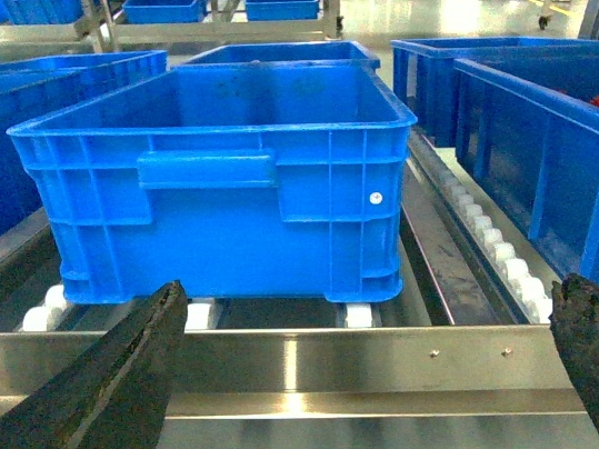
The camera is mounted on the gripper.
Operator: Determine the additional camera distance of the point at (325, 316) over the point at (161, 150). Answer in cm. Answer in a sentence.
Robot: The distance from the camera to the point at (325, 316) minus the distance to the point at (161, 150) comes out to 7.2 centimeters.
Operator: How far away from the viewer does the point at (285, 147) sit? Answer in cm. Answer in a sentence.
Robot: From the viewpoint of this photo, the point at (285, 147) is 33.7 centimeters away.
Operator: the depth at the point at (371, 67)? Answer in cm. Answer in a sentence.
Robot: The depth of the point at (371, 67) is 71.3 centimeters.
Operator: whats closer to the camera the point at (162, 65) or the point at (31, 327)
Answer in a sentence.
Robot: Of the point at (162, 65) and the point at (31, 327), nearest the camera position is the point at (31, 327).
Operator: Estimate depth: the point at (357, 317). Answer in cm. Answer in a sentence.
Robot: From where the picture was taken, the point at (357, 317) is about 38.8 centimeters away.
